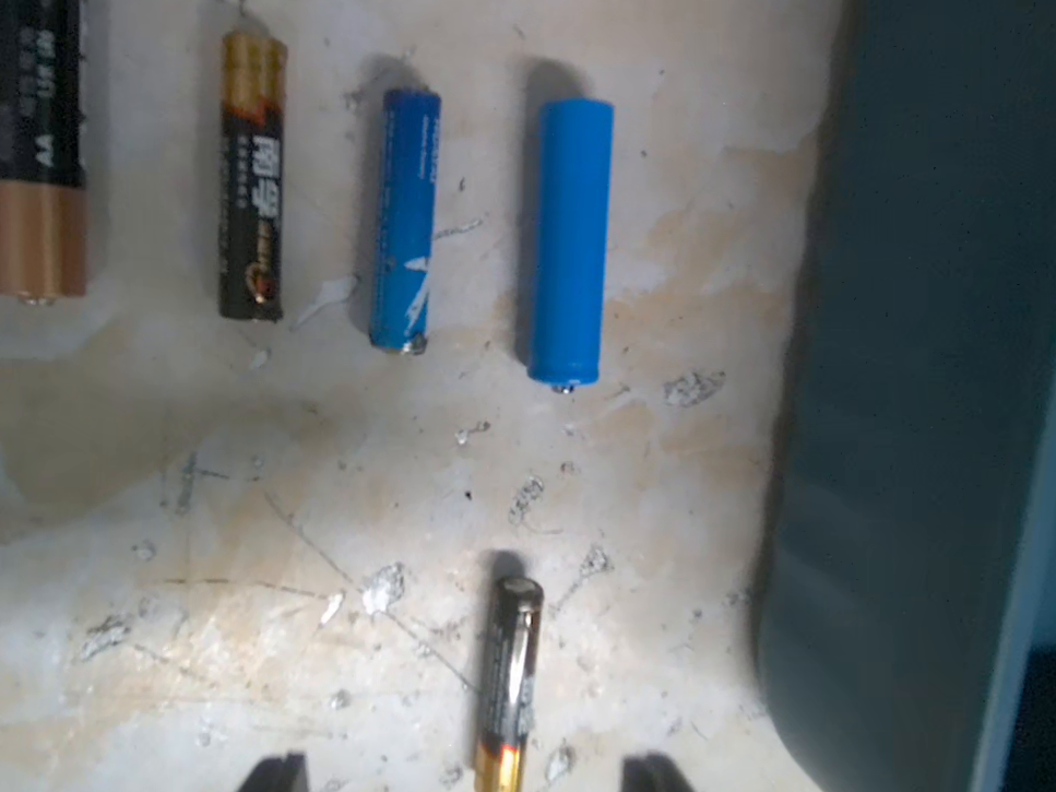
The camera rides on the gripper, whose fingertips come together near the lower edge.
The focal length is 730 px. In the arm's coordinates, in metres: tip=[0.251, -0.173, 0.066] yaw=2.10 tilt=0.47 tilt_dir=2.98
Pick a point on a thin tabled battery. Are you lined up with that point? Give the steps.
Thin tabled battery: at (511, 685)
Where the gripper would land: (401, 613)
Gap right in the image ~ 0.021 m
Gap up in the image ~ -0.013 m
Image right, in the arm's axes = (cos(yaw), sin(yaw)) = (cos(2.10), sin(2.10)) = (-0.505, 0.863)
Image up, in the arm's axes = (-sin(yaw), cos(yaw)) = (-0.863, -0.505)
Move = gap right * image right + gap up * image up = 0.021 * (-0.505, 0.863) + (-0.013) * (-0.863, -0.505) = (0.001, 0.025) m
Target = tip + move = (0.251, -0.173) + (0.001, 0.025) = (0.252, -0.148) m
Length of the move = sqrt(0.001**2 + 0.025**2) = 0.025 m
Lined up (within 0.02 m)? 0.025 >= 0.02, so no
